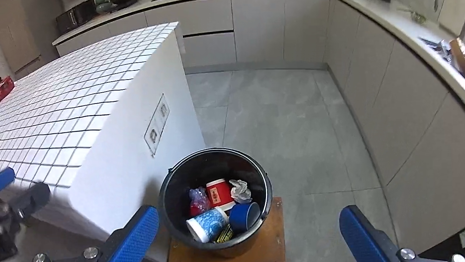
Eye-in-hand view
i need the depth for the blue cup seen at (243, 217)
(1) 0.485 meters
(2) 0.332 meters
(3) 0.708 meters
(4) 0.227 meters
1
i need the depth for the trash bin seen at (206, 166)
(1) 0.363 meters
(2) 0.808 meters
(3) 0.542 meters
3
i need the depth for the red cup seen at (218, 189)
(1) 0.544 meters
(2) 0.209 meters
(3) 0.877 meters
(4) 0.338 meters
1
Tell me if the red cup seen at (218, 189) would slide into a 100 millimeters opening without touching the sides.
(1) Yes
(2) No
1
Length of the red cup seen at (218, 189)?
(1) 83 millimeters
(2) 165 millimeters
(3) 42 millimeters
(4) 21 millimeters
1
